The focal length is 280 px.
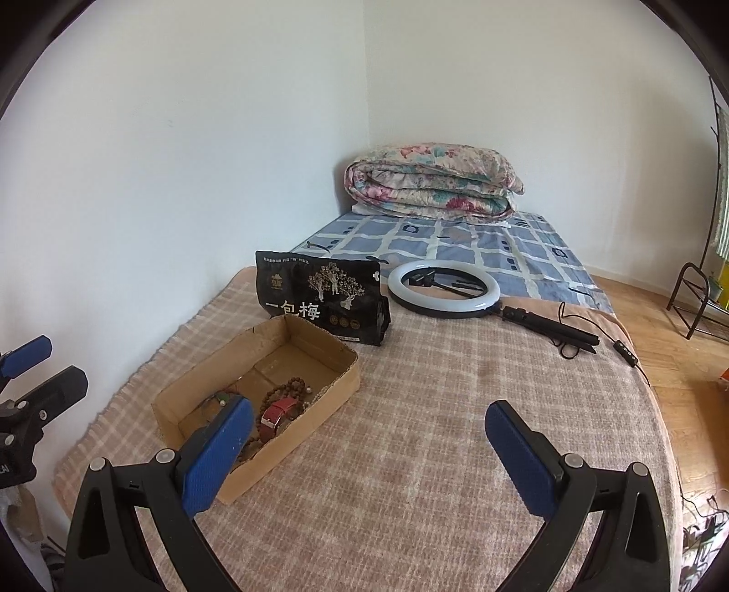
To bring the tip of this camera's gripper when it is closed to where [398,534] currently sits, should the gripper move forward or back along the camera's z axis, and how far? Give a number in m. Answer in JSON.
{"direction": "forward", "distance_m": 0.093}

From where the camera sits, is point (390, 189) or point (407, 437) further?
point (390, 189)

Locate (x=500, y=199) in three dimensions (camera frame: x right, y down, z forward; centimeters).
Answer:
(54.2, -47.7, 97.9)

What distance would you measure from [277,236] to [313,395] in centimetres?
61.5

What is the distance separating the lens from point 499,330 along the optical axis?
483 millimetres

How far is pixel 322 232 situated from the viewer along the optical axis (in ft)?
3.386

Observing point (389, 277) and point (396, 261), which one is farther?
point (396, 261)

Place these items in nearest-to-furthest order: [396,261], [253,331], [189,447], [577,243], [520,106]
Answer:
1. [189,447]
2. [253,331]
3. [396,261]
4. [520,106]
5. [577,243]

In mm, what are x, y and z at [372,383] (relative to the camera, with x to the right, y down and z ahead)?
(7, 97, 401)

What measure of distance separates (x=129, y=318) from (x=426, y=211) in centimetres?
109.3

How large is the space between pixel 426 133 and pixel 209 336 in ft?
4.785

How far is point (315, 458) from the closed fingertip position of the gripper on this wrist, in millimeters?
228

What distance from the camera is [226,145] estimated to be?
20.90 inches

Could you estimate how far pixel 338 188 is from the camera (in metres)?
1.157

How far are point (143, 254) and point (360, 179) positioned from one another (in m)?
0.912

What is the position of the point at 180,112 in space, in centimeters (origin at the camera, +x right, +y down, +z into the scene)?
(-39.0, -42.8, 36.8)

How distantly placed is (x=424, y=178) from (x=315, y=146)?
453mm

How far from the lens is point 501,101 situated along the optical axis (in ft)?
3.393

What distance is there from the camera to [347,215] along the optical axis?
3.948 feet

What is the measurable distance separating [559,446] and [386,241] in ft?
2.558

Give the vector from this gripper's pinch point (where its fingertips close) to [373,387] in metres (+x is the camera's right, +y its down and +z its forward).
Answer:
(0.008, 0.064, 0.266)

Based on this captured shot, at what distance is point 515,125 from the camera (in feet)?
3.572

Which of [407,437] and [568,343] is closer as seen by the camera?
[407,437]

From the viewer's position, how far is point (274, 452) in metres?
0.273

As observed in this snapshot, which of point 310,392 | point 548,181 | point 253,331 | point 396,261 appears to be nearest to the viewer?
point 310,392

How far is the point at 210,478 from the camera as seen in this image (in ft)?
0.223

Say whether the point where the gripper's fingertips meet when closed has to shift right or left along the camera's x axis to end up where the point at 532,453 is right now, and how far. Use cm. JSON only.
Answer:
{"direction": "right", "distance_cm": 5.0}
